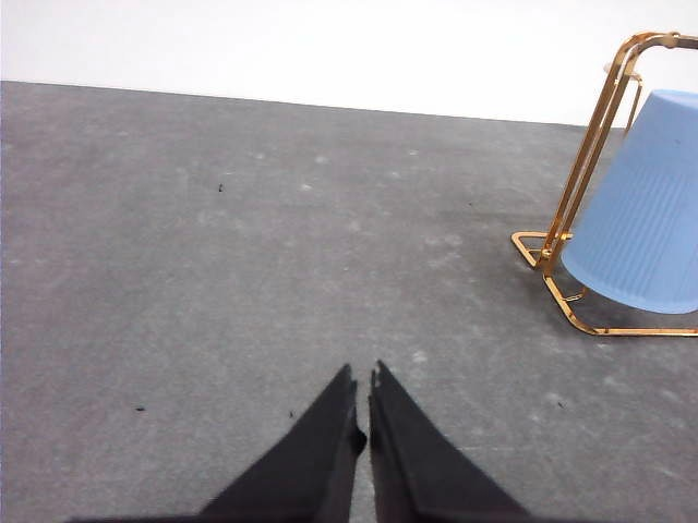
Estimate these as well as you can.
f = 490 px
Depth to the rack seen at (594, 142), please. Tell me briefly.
Seen from the camera, the rack seen at (594, 142) lies at a depth of 0.321 m.
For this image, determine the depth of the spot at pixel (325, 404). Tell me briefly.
The estimated depth of the spot at pixel (325, 404) from the camera is 0.102 m.
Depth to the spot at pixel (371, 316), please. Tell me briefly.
The distance between the lens and the spot at pixel (371, 316) is 0.320 m.
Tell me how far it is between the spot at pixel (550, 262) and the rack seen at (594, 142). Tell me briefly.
The distance from the spot at pixel (550, 262) to the rack seen at (594, 142) is 0.093 m.
